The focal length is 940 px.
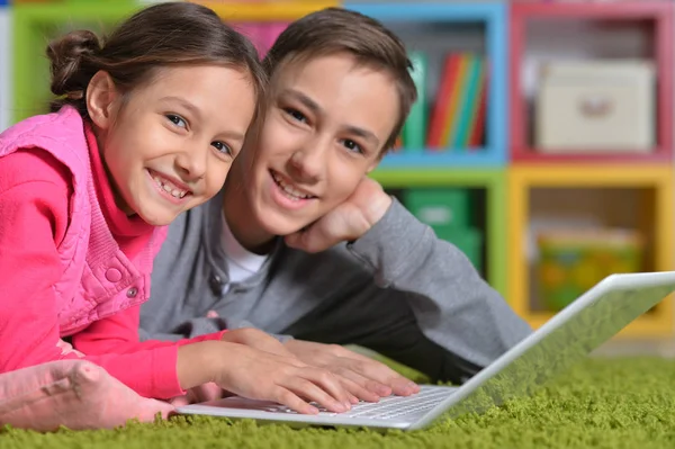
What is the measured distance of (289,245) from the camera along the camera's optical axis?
1356 millimetres

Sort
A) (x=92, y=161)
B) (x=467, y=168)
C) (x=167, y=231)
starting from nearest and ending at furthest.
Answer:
(x=92, y=161)
(x=167, y=231)
(x=467, y=168)

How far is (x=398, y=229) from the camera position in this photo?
1.30 meters

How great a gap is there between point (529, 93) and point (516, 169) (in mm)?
471

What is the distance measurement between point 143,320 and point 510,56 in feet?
4.90

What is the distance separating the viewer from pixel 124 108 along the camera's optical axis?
1050 millimetres

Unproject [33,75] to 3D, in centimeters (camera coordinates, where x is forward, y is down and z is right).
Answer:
(251, -40, -81)

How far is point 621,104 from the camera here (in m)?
2.54

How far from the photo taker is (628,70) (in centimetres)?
255

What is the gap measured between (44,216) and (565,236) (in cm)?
188

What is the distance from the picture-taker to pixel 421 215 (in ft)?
8.14

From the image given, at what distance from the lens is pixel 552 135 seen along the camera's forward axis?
255 centimetres

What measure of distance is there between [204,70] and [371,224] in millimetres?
358

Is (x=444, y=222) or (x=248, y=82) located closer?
(x=248, y=82)

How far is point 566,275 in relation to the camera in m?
2.55

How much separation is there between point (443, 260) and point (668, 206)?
1.38 m

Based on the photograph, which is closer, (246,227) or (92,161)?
(92,161)

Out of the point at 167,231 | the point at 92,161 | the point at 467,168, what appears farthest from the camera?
the point at 467,168

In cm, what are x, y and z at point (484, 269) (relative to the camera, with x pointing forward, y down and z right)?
(249, 12, 39)

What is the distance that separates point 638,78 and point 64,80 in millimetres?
1840

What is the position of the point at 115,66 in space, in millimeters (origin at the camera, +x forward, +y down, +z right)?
(1076, -180, -254)

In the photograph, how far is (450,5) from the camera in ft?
8.20

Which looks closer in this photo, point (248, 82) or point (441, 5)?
point (248, 82)
